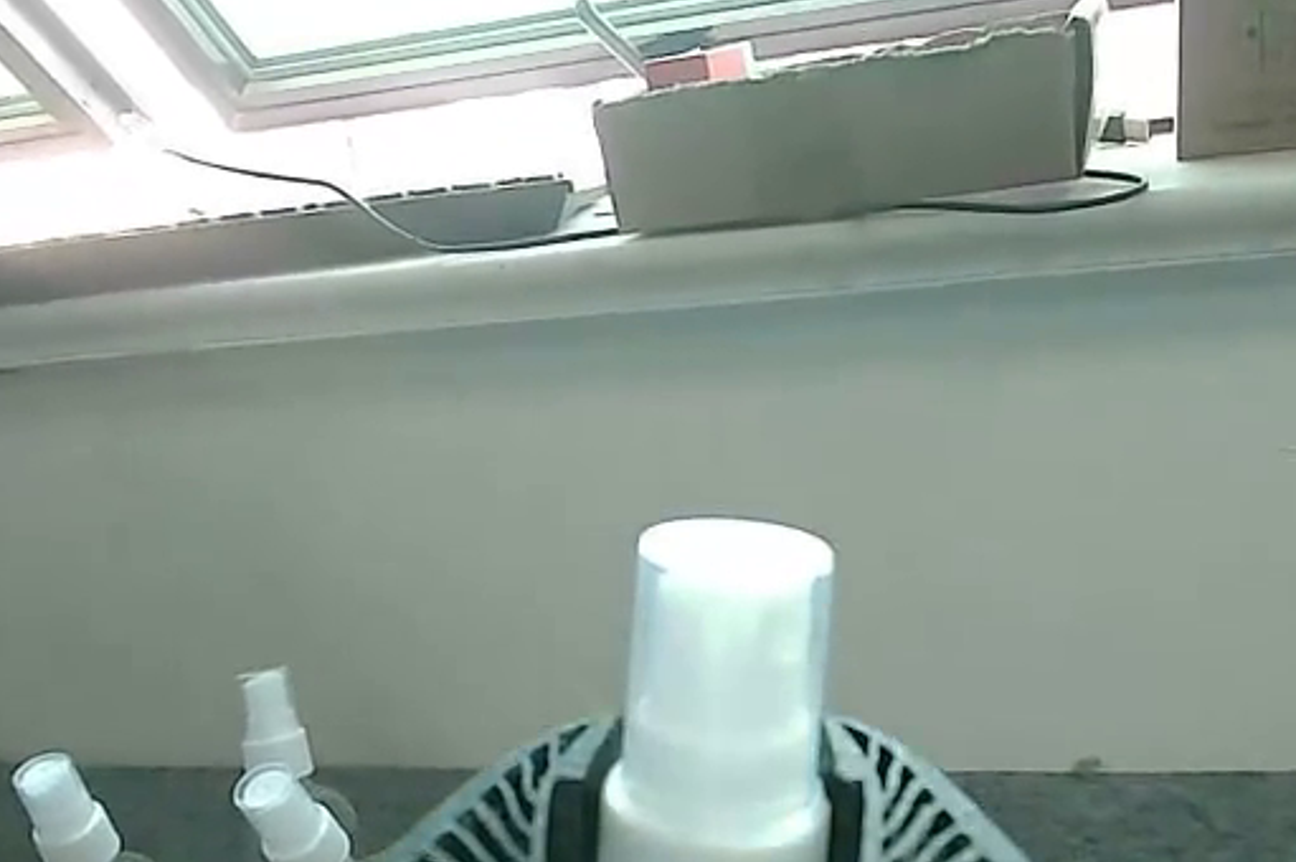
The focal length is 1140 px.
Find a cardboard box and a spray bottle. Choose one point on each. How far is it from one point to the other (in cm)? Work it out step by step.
Cardboard box: at (975, 110), depth ≈ 39.9 cm
Spray bottle: at (716, 815), depth ≈ 10.9 cm
Difference across the image ≈ 18.8 cm
Depth difference = 39.9 - 10.9 = 29.0 cm
Distance = √(difference across the image² + depth difference²) = √(18.8² + 29.0²) = 34.6 cm
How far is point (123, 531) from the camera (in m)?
0.591
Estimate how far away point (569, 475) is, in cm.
52.0
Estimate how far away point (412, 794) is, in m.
0.587
